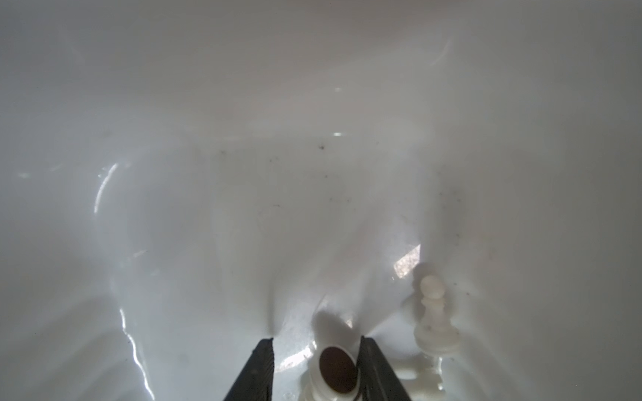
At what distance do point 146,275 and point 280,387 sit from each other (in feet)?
0.246

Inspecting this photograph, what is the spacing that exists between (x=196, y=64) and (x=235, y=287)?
0.243 feet

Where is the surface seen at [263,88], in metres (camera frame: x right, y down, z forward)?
(-0.017, -0.031, 0.076)

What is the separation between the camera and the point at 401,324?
10.0cm

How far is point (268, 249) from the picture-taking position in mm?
94

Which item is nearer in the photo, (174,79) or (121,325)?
(174,79)

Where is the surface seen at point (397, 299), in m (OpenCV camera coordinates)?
(0.030, 0.037, 0.098)

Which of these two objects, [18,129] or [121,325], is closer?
[18,129]

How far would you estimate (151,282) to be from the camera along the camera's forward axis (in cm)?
9.7

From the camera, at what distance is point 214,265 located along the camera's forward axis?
96mm

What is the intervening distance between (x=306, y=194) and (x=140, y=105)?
0.057 m

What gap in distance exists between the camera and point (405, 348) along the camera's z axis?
103mm

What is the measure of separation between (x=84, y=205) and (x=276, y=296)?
0.243ft

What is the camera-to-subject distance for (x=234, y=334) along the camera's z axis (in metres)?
0.105

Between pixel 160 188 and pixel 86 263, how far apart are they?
44 mm

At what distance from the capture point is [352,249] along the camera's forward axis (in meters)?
0.093

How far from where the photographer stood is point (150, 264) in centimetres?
9.4

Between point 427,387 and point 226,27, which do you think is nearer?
point 226,27

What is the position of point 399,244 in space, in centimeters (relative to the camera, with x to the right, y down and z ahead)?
(2.9, 1.5, 9.2)

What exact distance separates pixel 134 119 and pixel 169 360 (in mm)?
98

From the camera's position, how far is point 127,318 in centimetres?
10.2
